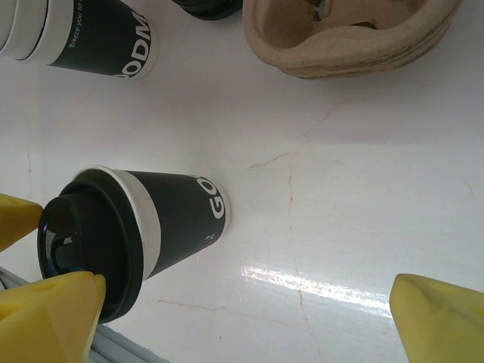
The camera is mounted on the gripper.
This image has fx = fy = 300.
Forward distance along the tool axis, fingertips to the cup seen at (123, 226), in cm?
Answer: 6.5 cm.
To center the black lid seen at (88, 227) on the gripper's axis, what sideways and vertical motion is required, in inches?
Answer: Left by 3.3 in, then down by 0.8 in.
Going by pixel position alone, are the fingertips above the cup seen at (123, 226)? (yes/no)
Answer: No.
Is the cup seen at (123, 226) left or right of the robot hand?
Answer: Left.
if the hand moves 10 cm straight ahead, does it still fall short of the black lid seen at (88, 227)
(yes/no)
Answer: No.
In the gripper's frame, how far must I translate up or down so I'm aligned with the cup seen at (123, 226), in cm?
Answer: Down by 2.3 cm.
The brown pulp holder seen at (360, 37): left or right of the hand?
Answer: Right.
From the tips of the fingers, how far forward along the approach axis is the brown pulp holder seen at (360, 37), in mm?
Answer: 82 mm.
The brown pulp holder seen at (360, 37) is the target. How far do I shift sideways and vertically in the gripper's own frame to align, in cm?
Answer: Right by 5.3 cm, then up by 7.1 cm.
